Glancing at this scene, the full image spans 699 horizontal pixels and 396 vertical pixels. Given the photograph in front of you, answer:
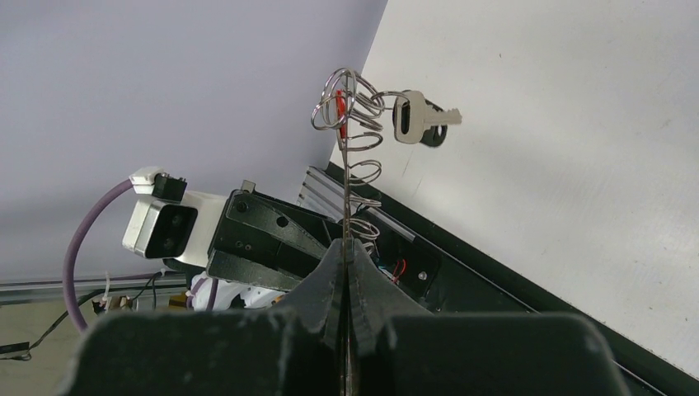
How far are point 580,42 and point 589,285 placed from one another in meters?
0.304

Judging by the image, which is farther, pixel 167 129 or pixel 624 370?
pixel 167 129

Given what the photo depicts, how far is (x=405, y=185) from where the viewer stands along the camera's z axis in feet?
2.073

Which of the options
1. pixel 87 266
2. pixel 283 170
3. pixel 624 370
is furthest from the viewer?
pixel 283 170

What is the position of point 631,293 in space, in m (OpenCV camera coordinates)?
(0.311, 0.102, 0.389)

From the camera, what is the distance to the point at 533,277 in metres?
0.463

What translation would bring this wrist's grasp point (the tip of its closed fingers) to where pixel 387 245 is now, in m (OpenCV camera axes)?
(0.068, 0.062, 0.494)

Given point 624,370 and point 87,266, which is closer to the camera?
point 624,370

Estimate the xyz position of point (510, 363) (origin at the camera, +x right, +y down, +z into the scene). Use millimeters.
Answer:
(14, 14, 30)

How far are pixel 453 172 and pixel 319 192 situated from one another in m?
0.340

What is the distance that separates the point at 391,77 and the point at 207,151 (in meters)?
0.381

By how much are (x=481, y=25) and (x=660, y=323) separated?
45.9cm

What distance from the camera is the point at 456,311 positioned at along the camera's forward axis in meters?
0.537

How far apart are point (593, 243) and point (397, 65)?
1.469 ft

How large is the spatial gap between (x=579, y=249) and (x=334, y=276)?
43.6cm

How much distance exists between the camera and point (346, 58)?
2.483ft

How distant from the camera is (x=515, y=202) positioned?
0.489 m

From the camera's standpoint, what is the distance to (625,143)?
40.6 cm

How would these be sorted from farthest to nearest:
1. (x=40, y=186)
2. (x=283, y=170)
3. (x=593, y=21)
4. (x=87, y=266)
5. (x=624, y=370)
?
(x=283, y=170) > (x=87, y=266) > (x=40, y=186) > (x=593, y=21) > (x=624, y=370)

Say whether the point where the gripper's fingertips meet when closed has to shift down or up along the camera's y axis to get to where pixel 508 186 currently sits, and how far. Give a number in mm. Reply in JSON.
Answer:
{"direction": "up", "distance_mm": 38}

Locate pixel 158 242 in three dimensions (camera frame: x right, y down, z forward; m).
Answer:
(-0.140, 0.031, 0.260)

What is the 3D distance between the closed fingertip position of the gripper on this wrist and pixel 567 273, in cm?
39.9

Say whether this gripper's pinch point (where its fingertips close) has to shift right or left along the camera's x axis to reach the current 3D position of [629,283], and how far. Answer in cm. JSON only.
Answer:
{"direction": "right", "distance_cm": 31.2}

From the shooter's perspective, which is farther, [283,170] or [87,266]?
[283,170]

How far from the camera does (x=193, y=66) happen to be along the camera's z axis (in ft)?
1.957

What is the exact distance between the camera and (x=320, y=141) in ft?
2.665

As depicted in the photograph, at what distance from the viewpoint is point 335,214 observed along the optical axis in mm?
759
